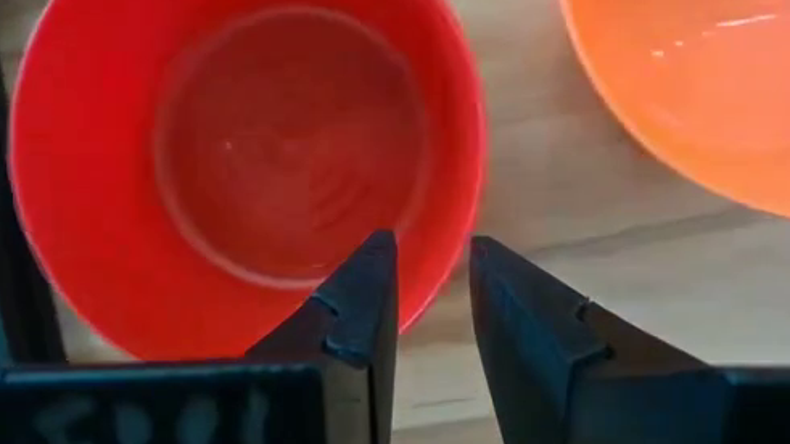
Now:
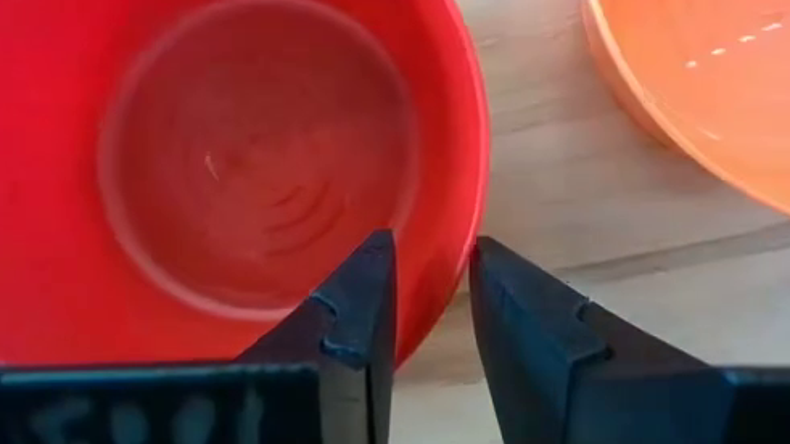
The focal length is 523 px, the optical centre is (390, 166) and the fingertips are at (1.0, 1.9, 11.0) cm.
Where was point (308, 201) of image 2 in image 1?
[334, 185]
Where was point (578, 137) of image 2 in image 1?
[562, 130]
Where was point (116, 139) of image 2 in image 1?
[165, 134]
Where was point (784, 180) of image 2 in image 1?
[739, 168]
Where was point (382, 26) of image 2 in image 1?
[393, 36]
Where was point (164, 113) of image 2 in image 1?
[205, 112]
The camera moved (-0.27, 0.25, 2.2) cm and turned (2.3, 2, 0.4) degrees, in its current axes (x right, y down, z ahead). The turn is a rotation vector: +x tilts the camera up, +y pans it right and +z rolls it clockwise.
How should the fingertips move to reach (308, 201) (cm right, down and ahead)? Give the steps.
In image 1: (334, 185)
Lens distortion: small
Corrected for the turn = (334, 185) rotated by (-2.3, -2, -0.4) degrees = (316, 207)
Disparity in x = 316 - 308 = 8 px, too small to triangulate
Depth ≈ 14.2 cm
Right of the camera = (x - centre x) × depth / focal length = (308 - 390) × 14.2 / 523 = -2.2 cm
Down from the camera = (y - centre y) × depth / focal length = (201 - 166) × 14.2 / 523 = 1.0 cm
Offset = (right, down, depth) - fingertips = (-2.2, 1.0, 14.2) - (1.0, 1.9, 11.0) = (-3.2, -0.9, 3.2) cm
Between the fingers? no
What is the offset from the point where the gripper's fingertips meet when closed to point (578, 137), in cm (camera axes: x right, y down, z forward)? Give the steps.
In image 1: (562, 130)
Lens distortion: small
Corrected for the turn = (562, 130) rotated by (-2.3, -2, -0.4) degrees = (541, 150)
Disparity in x = 541 - 578 = -37 px
Pixels from centre = 541 - 390 = 151 px
Depth = (focal length × move right - pixels from centre × move ahead) / disparity = (523 × (-0.27) - 151 × 2.2) / (-37) = (-141.21 - 332.2) / (-37) = -473.41 / (-37) = 12.8 cm
Right of the camera = (x - centre x) × depth / focal length = (578 - 390) × 12.8 / 523 = 4.6 cm
Down from the camera = (y - centre y) × depth / focal length = (137 - 166) × 12.8 / 523 = -0.7 cm
Offset = (right, down, depth) - fingertips = (4.6, -0.7, 12.8) - (1.0, 1.9, 11.0) = (3.6, -2.6, 1.8) cm
Between the fingers? no
